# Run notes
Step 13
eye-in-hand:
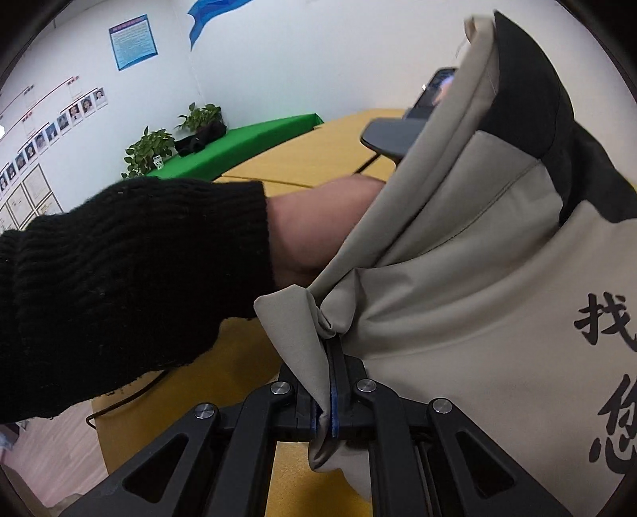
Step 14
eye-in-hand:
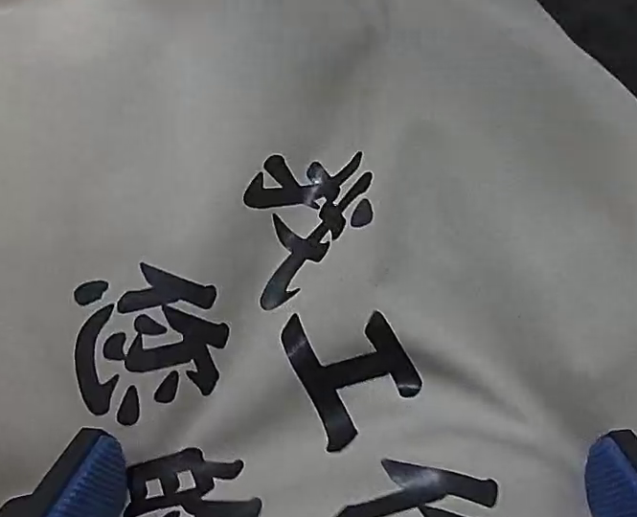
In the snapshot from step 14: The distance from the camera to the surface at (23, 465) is 104 mm.
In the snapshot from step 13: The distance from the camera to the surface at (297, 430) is 65 mm.
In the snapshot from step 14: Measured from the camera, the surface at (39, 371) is 113 mm away.
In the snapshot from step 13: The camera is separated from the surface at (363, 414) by 69 mm.
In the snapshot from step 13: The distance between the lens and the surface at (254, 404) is 68 mm.
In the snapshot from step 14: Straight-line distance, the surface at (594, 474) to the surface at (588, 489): 4 mm.
